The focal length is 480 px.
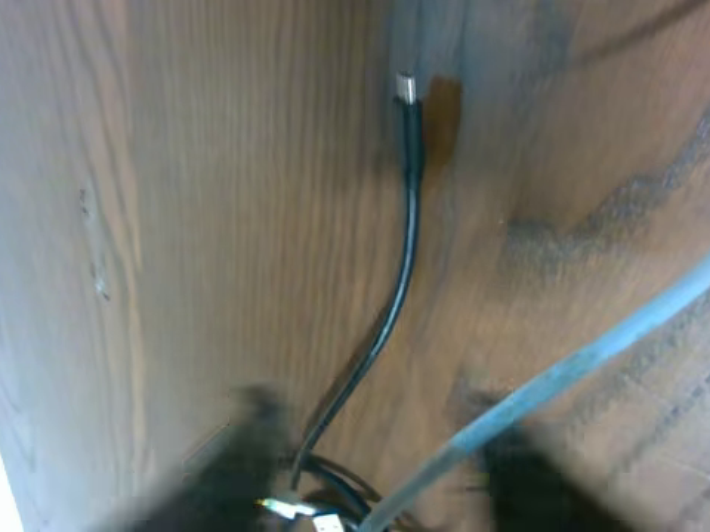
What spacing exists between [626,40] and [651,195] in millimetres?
36

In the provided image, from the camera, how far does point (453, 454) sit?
0.581 ft

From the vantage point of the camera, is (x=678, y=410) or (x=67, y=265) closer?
(x=678, y=410)

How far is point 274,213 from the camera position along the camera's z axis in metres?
0.19

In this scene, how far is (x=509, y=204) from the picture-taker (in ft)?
0.44

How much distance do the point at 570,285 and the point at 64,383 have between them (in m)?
0.41

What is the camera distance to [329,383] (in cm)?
20.5

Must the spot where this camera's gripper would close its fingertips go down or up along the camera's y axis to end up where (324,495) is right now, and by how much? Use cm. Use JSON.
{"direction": "down", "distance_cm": 7.6}

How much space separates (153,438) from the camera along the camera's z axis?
332 millimetres

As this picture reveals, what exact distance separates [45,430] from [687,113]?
0.57m

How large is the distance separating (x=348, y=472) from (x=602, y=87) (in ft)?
0.60

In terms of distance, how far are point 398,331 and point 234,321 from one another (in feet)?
0.30

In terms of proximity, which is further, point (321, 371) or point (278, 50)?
point (321, 371)

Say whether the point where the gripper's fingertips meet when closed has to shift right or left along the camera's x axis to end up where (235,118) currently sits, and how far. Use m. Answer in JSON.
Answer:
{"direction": "left", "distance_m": 0.048}

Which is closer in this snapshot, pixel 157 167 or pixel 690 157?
pixel 690 157

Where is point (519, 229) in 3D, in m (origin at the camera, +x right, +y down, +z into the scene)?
(0.047, -0.010, 0.135)

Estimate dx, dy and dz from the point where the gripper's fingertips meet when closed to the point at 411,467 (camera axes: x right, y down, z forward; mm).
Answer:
(21, 47, 98)

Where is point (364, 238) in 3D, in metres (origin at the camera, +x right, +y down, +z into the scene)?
(0.003, -0.010, 0.169)

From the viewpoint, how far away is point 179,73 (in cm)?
19.5

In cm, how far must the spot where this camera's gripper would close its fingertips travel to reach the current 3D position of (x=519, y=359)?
7.3

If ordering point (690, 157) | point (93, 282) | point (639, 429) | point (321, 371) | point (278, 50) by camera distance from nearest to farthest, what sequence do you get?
point (690, 157) → point (639, 429) → point (278, 50) → point (321, 371) → point (93, 282)

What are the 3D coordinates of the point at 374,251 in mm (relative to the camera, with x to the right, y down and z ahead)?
(7, -5, 168)

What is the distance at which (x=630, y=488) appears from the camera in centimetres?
14.1

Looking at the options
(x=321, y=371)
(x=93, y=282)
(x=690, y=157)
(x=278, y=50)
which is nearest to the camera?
(x=690, y=157)

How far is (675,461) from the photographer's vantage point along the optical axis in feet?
0.43

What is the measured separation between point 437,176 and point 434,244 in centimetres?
2.2

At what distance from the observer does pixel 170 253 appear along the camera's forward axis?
243 mm
